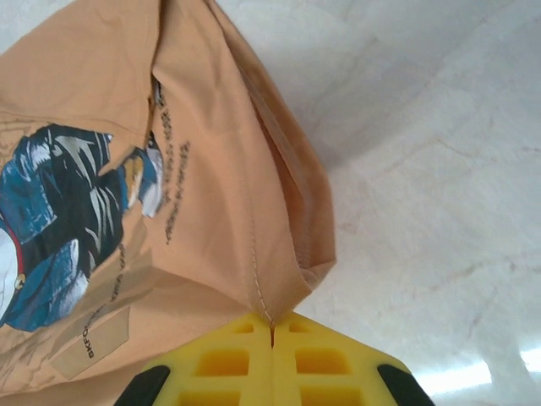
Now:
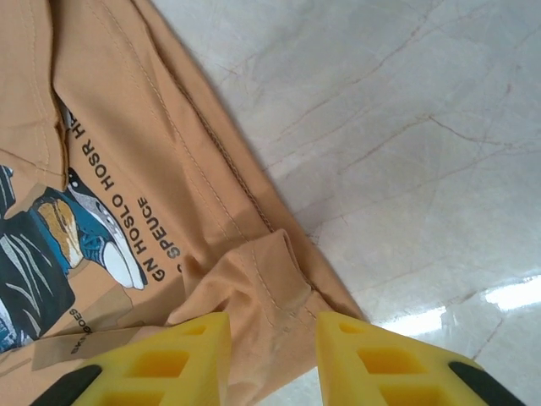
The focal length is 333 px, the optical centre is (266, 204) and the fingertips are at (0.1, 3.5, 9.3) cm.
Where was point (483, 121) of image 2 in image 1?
[475, 143]
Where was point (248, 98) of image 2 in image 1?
[308, 127]
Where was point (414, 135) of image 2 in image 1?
[427, 153]
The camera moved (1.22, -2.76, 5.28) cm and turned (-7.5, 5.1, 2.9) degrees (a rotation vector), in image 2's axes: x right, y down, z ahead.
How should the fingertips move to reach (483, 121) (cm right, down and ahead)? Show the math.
Same point in image 1: (475, 143)
Lens distortion: small
Corrected for the turn = (475, 143) rotated by (7.5, -5.1, -2.9) degrees = (438, 91)
Disparity in x = 438 - 483 = -45 px
Pixels from centre = 438 - 266 = 172 px
Depth = (focal length × move right - pixels from centre × move ahead) / disparity = (333 × 1.22 - 172 × 5.28) / (-45) = (406.26 - 908.16) / (-45) = -501.9 / (-45) = 11.2 cm
Right of the camera = (x - centre x) × depth / focal length = (483 - 266) × 11.2 / 333 = 7.3 cm
Down from the camera = (y - centre y) × depth / focal length = (121 - 204) × 11.2 / 333 = -2.8 cm
From the fingertips = (right, down, depth) - fingertips = (7.3, -2.8, 11.2) - (0.1, 3.5, 9.3) = (7.2, -6.3, 1.9) cm
If I closed now, would that point be between the fingertips? no
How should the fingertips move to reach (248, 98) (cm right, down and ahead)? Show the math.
Same point in image 1: (308, 127)
Lens distortion: small
Corrected for the turn = (308, 127) rotated by (7.5, -5.1, -2.9) degrees = (274, 79)
Disparity in x = 274 - 248 = 26 px
Pixels from centre = 274 - 266 = 8 px
Depth = (focal length × move right - pixels from centre × move ahead) / disparity = (333 × 1.22 - 8 × 5.28) / 26 = (406.26 - 42.24) / 26 = 364.02 / 26 = 14.0 cm
Right of the camera = (x - centre x) × depth / focal length = (248 - 266) × 14.0 / 333 = -0.8 cm
Down from the camera = (y - centre y) × depth / focal length = (98 - 204) × 14.0 / 333 = -4.5 cm
From the fingertips = (right, down, depth) - fingertips = (-0.8, -4.5, 14.0) - (0.1, 3.5, 9.3) = (-0.9, -8.0, 4.7) cm
If I closed now, would that point be between the fingertips? no
